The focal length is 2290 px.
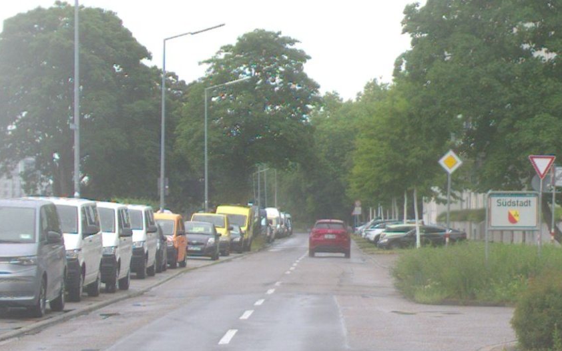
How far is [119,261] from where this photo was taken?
4661cm

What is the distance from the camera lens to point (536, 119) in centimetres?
7929

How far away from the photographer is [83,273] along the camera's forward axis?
131 ft

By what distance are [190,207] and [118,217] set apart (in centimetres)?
2724

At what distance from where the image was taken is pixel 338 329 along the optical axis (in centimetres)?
2870

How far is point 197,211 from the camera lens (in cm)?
7435

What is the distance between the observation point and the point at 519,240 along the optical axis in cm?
4926

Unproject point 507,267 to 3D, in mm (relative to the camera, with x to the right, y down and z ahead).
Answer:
(4222, 1702, 42487)

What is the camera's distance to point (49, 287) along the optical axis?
36.2m

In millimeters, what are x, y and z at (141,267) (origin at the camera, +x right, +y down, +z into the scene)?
(-3114, 2028, 51057)

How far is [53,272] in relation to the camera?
3617cm

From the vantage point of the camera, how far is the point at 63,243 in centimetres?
3634

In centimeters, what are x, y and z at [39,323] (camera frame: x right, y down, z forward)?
(-335, 203, 3175)
